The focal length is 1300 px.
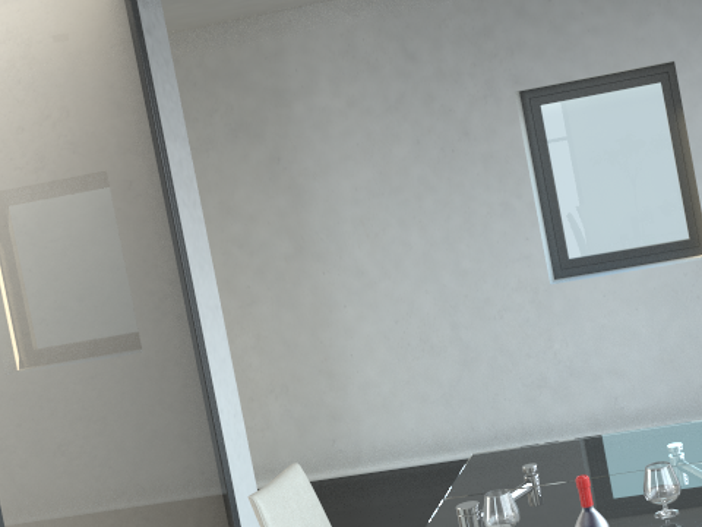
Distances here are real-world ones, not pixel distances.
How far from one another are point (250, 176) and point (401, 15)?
128 cm

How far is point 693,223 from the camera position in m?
7.16

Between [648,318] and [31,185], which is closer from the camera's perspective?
[31,185]

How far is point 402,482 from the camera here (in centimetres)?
724

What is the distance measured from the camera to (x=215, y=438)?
223 inches

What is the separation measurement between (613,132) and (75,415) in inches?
149

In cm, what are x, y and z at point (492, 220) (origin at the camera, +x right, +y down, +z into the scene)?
(79, -24, 726)

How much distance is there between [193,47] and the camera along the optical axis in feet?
24.9

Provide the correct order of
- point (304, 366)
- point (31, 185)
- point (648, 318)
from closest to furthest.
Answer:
point (31, 185) → point (648, 318) → point (304, 366)

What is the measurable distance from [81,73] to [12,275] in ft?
3.29

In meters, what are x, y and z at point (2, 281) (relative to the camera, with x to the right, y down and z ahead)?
(-1.10, 0.05, 4.29)

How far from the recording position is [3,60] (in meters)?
4.50

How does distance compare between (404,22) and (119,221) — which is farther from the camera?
(404,22)

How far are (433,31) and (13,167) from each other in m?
3.32

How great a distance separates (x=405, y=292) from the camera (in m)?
7.45

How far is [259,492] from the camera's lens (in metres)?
3.63

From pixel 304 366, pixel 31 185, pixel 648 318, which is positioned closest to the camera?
pixel 31 185

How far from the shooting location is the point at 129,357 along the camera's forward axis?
16.5ft

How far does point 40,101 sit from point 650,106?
372 centimetres

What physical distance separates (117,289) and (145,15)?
1.30 m

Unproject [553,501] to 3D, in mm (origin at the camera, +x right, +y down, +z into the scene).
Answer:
(579, 679, 3712)

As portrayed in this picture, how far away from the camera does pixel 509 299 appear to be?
23.9 ft

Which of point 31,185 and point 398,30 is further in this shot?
point 398,30
